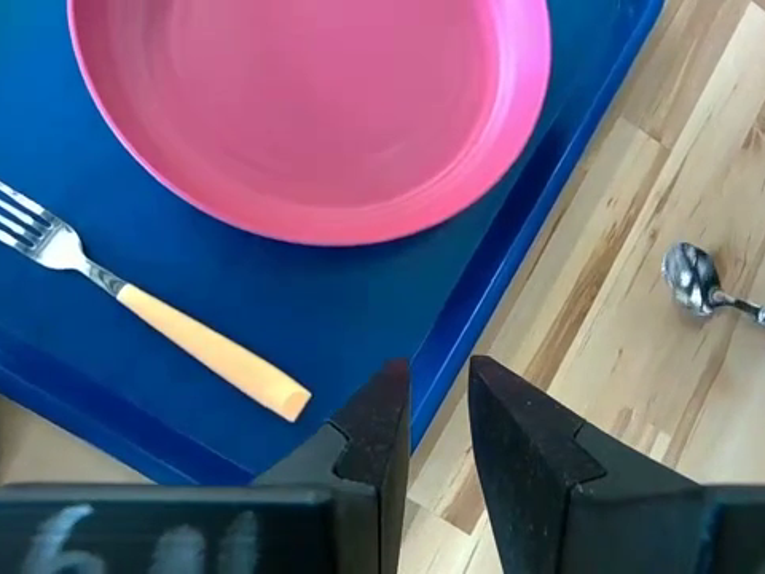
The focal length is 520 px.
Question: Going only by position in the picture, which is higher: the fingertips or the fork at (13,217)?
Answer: The fork at (13,217).

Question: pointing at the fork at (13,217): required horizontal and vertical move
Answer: 0.208 meters to the left, 0.002 meters up.

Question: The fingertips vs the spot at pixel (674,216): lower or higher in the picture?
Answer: Lower.

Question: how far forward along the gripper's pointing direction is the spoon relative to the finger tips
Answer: 0.215 meters.

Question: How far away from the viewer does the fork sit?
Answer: 0.262 meters.

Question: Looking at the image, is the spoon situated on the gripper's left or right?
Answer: Right.

